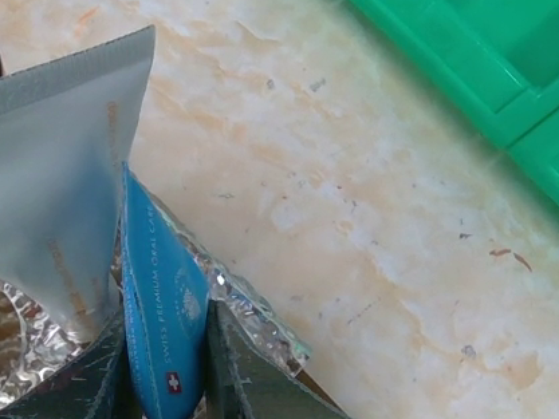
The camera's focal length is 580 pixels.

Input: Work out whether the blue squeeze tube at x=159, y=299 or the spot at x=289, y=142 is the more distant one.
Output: the spot at x=289, y=142
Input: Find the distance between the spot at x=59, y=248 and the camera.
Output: 11.0 centimetres
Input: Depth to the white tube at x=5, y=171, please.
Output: 8.9 centimetres
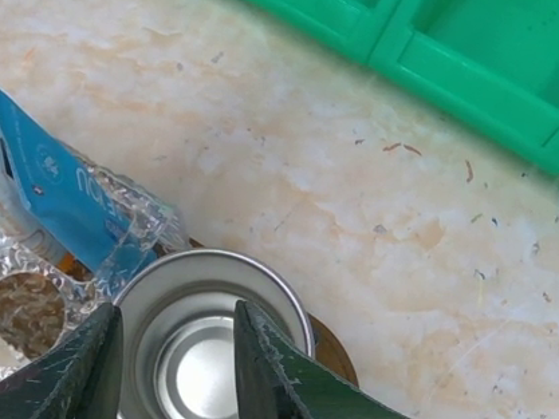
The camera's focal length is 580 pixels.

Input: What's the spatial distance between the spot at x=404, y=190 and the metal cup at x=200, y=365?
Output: 17.1 centimetres
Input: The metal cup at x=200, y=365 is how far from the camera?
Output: 24.3 centimetres
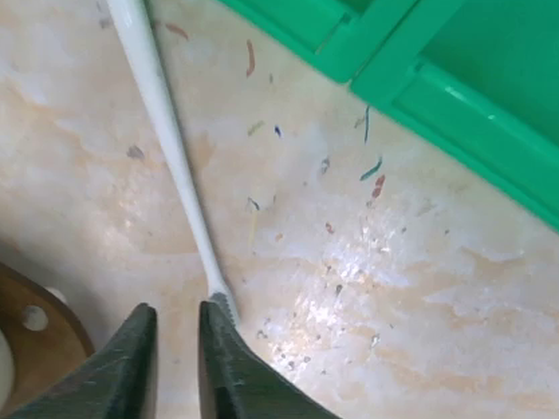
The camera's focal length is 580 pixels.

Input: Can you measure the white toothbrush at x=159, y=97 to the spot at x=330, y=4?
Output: 8.6 centimetres
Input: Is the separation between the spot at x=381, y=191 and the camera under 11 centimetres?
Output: no
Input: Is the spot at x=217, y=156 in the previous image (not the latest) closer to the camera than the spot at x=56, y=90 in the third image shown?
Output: no
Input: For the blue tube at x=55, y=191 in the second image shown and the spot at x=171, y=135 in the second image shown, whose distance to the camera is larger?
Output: the spot at x=171, y=135 in the second image shown
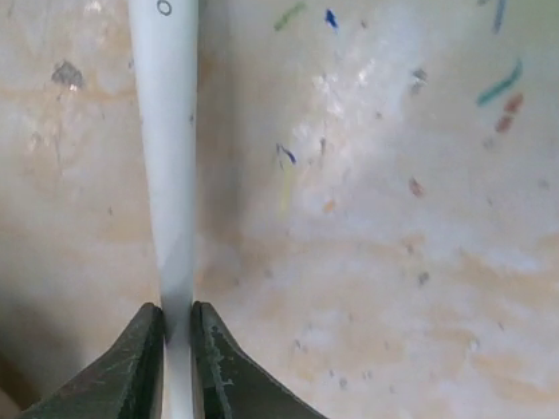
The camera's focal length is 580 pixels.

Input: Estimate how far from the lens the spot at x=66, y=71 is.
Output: 13.8 centimetres
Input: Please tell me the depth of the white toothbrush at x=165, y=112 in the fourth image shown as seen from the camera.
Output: 13.1 centimetres
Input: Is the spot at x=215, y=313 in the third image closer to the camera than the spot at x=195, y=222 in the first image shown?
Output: yes
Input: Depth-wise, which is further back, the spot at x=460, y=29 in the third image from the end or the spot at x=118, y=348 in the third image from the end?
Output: the spot at x=460, y=29 in the third image from the end
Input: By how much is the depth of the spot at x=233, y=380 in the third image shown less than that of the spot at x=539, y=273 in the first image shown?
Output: 21.8 centimetres
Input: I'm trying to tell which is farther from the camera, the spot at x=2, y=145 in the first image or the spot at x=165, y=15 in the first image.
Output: the spot at x=165, y=15 in the first image
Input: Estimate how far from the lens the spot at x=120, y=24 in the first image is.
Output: 30.8 centimetres
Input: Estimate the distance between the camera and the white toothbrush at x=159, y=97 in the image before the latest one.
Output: 25.3 centimetres
